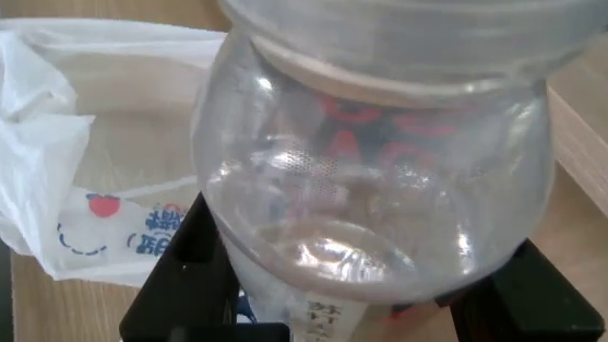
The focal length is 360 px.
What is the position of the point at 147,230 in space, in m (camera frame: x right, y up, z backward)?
(-0.154, -0.058, -0.349)

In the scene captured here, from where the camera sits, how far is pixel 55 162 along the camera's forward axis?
0.263 metres

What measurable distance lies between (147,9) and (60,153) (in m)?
0.289

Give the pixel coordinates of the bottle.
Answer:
(378, 193)

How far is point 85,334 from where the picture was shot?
11.46 inches

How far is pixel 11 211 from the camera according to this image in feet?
0.809

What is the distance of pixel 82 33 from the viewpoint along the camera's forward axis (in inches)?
11.56

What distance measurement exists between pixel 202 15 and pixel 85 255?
0.371 metres

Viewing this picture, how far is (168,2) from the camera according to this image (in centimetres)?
49.3

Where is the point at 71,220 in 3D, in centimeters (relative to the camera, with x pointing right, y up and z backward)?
(-20.3, -4.3, -30.5)

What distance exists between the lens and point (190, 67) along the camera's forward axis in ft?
1.122

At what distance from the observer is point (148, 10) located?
0.470m

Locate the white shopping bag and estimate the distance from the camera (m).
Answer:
[57, 172], 0.260 m

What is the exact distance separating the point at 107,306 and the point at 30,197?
11.9cm

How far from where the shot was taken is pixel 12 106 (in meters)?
0.269
